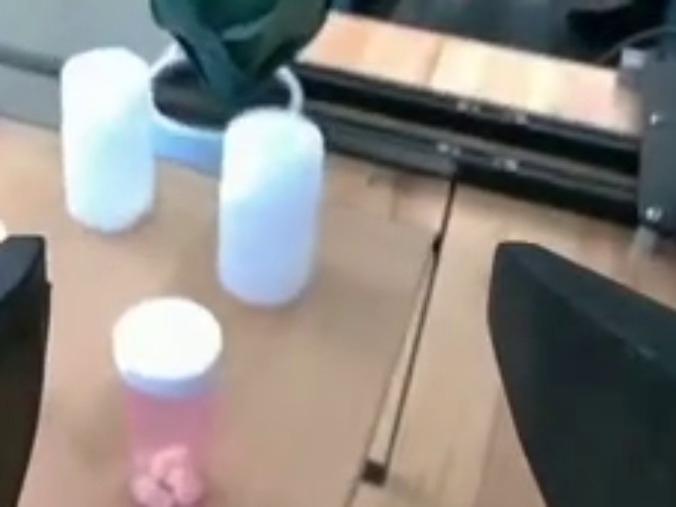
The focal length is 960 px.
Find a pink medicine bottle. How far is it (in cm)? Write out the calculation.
Pixel: (167, 336)
Endpoints: (126, 409), (214, 409)
Span in pixels = 214 − 126 = 88 px
Real span ≈ 2.2 cm
Depth = focal length × real span ÷ span in pixels = 960 × 2.2 ÷ 88 = 24.0 cm
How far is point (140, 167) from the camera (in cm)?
34.5
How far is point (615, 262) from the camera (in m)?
0.560
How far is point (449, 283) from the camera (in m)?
0.547
